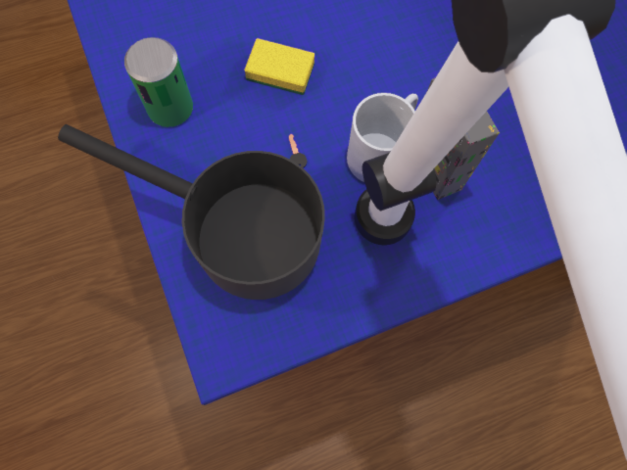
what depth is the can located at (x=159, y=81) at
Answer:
72.6 cm.
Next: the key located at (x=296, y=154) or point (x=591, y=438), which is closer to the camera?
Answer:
The key located at (x=296, y=154).
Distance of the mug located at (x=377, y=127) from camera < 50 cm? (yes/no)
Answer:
No.
